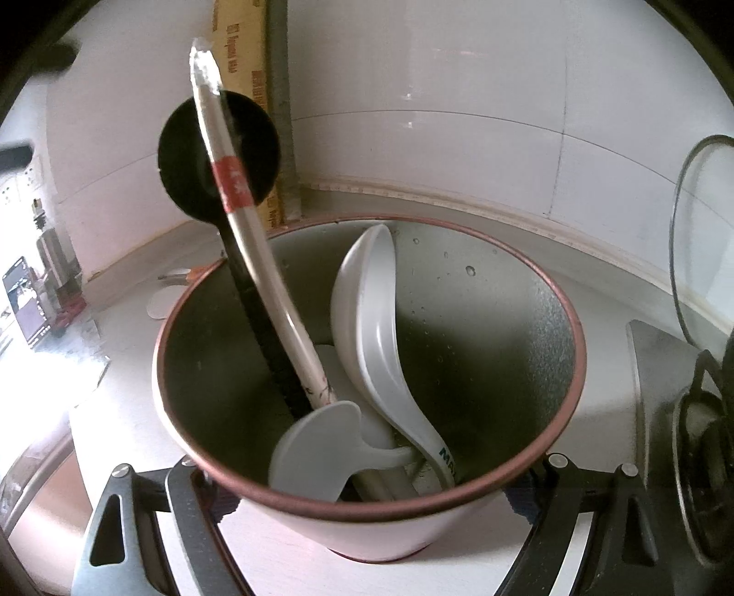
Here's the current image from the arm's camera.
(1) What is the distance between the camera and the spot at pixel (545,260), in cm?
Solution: About 31.5cm.
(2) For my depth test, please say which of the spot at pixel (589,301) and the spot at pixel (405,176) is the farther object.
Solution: The spot at pixel (405,176).
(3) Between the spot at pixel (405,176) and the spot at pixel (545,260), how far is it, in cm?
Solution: About 25.4cm.
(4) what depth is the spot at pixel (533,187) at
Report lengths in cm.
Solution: About 29.8cm.
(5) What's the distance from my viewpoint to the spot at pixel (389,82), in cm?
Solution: About 33.5cm.
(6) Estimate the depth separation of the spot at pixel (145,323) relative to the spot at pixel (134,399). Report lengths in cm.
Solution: About 7.5cm.
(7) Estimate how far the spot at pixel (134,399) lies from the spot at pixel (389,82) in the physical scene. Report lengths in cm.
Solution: About 52.1cm.
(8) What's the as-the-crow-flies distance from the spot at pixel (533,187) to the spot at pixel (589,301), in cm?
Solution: About 16.4cm.
